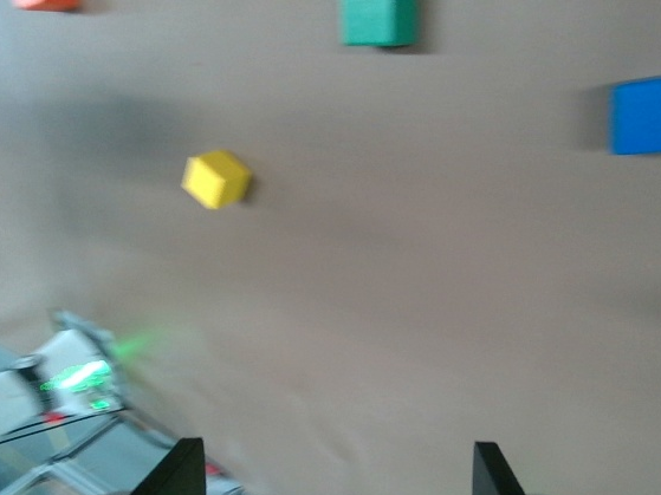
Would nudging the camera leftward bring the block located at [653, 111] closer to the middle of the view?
no
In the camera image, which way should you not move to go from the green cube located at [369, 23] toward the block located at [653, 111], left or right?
left
